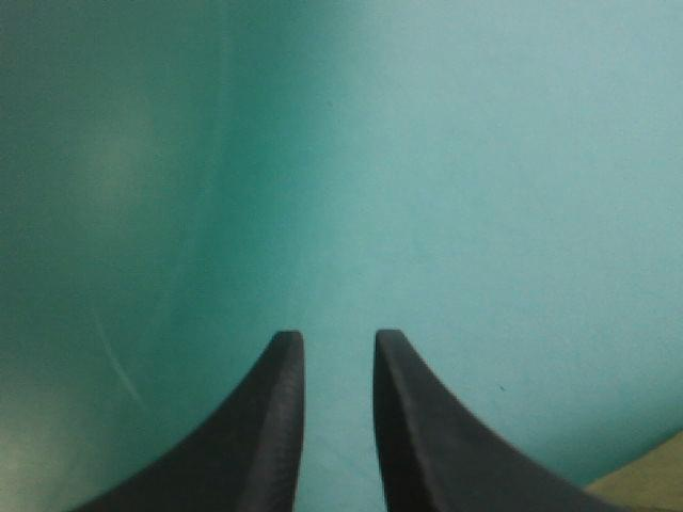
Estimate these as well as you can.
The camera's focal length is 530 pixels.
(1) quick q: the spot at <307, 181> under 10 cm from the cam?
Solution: No
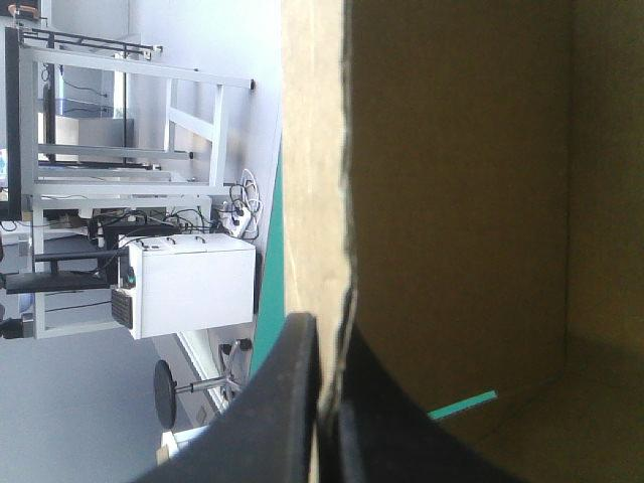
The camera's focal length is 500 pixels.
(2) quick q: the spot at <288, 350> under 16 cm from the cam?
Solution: Yes
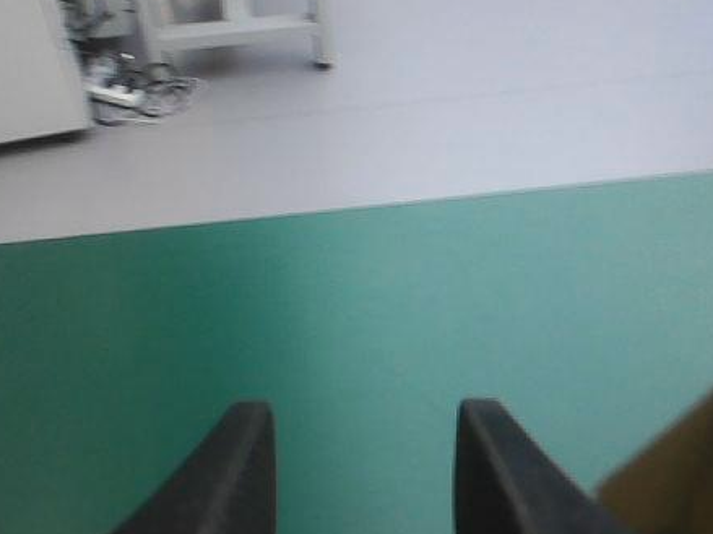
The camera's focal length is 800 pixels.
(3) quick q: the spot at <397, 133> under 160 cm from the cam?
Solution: No
